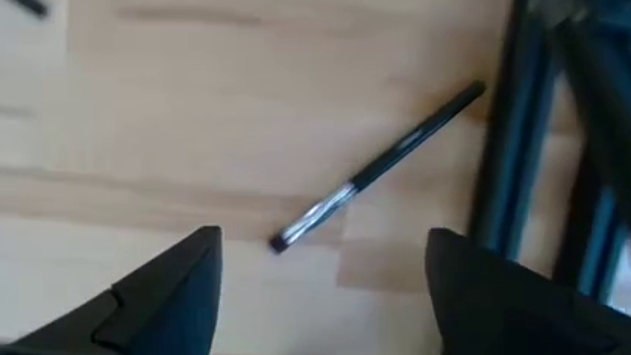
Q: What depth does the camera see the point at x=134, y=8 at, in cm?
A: Depth: 21.7 cm.
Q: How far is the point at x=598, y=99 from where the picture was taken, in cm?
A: Depth: 17.6 cm.
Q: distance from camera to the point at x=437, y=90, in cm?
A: 24.5 cm or so.
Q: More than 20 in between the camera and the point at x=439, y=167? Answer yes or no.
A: No.
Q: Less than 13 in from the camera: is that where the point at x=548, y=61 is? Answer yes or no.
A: Yes.
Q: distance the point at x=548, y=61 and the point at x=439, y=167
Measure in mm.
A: That's roughly 69 mm.
